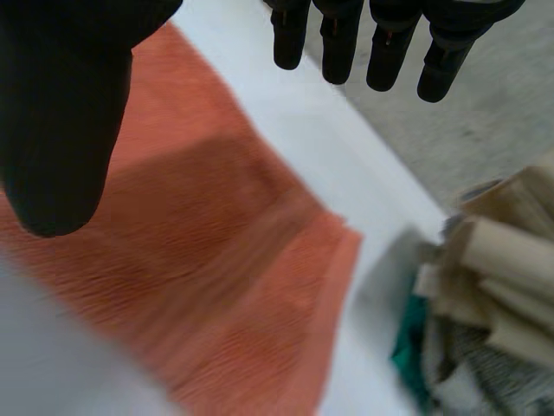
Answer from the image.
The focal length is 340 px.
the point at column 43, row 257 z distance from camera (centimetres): 13
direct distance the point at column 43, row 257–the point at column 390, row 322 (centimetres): 23
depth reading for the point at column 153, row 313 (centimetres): 15
